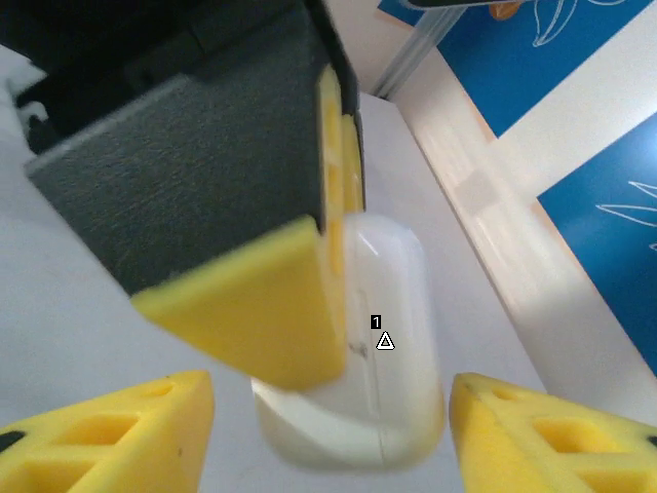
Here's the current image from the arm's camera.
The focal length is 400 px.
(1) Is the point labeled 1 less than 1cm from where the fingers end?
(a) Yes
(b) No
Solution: b
